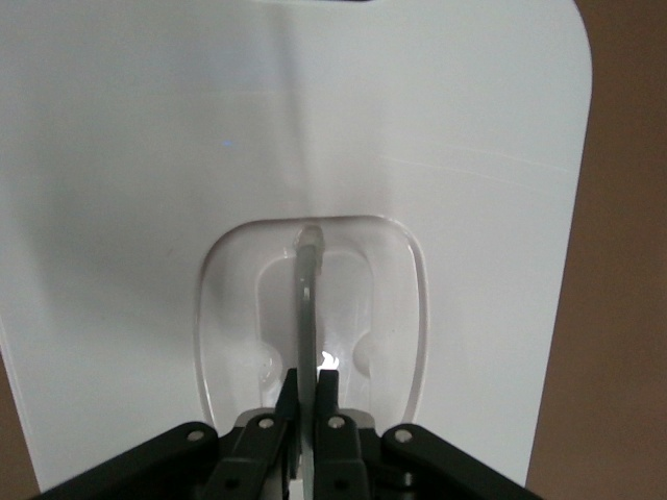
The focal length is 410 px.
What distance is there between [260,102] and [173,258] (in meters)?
0.069

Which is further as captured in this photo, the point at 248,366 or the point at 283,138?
the point at 248,366

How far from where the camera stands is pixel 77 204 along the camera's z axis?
0.484 feet

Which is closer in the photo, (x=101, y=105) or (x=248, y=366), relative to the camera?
(x=101, y=105)

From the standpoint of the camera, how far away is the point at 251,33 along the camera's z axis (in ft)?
0.445

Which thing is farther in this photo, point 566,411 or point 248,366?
point 566,411

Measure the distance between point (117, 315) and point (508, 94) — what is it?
17.8cm

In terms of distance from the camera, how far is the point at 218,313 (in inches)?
6.66

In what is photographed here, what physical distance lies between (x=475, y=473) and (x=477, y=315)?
9.8 centimetres

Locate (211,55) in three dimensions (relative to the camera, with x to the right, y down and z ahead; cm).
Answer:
(-4.3, -6.8, 13.7)

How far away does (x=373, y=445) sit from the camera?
115 mm

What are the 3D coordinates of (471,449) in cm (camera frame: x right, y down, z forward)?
(7.3, 10.5, 21.6)

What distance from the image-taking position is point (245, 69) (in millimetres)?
140

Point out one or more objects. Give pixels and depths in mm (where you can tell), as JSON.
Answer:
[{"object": "thin clear handle", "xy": [307, 303]}, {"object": "brown worktop", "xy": [625, 260], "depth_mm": 362}]

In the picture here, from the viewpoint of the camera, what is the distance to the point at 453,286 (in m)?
0.179

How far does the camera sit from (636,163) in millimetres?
339

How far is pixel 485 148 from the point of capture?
0.531 feet

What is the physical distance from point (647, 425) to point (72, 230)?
1.759 ft
